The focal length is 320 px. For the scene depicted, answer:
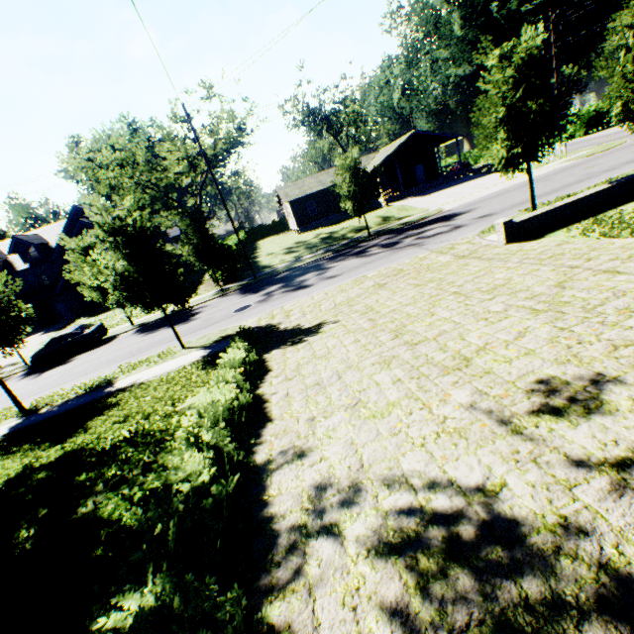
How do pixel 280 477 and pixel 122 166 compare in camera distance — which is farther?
pixel 122 166

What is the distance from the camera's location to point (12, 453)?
8.97 metres

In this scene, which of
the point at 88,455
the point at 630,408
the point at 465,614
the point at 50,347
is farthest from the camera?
the point at 50,347

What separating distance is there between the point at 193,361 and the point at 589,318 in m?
11.3

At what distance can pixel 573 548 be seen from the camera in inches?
91.0

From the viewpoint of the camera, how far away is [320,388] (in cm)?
613

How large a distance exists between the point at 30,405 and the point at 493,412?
17579 mm

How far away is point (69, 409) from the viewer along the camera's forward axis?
11.4 m

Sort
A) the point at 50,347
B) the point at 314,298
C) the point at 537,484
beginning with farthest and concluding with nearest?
1. the point at 50,347
2. the point at 314,298
3. the point at 537,484

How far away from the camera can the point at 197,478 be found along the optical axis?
12.1 feet

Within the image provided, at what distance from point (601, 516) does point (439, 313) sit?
5.56 metres

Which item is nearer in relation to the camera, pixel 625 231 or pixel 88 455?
pixel 88 455

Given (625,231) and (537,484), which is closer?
(537,484)

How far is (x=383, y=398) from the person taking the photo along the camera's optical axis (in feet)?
16.5

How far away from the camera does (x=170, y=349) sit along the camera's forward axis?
14.1 meters

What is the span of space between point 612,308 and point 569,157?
3212 centimetres

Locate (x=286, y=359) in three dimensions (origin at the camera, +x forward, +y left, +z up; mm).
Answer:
(8492, 809, -1128)

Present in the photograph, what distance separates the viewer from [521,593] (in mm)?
2178

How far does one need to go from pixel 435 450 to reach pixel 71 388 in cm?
1565

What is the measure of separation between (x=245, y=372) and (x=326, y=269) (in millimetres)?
12539

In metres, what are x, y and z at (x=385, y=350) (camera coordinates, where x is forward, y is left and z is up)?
(6.76, -1.47, -0.71)

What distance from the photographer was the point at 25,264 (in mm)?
36688

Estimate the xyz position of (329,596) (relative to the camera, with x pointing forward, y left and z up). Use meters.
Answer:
(2.56, -0.10, -2.26)
